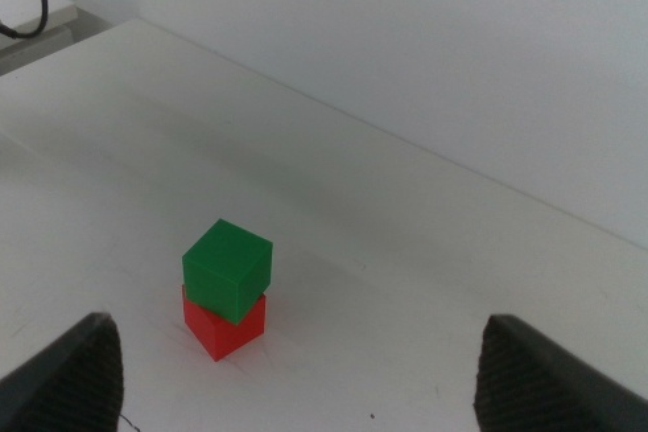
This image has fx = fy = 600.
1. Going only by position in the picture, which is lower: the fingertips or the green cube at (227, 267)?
the fingertips
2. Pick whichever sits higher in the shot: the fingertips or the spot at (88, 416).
the fingertips
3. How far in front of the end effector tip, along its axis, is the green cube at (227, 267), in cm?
roughly 29.6 centimeters
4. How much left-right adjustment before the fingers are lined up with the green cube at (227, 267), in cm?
left 4.0 centimeters
